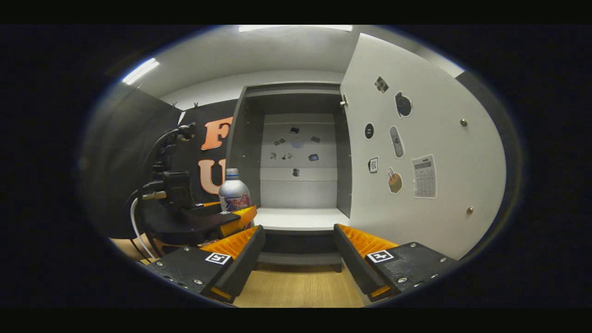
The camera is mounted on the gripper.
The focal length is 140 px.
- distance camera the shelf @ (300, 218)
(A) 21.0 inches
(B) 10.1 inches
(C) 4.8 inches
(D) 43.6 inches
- A
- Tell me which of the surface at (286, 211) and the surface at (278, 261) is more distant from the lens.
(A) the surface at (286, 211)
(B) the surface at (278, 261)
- A
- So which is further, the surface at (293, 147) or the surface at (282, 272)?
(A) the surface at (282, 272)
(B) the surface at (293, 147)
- B
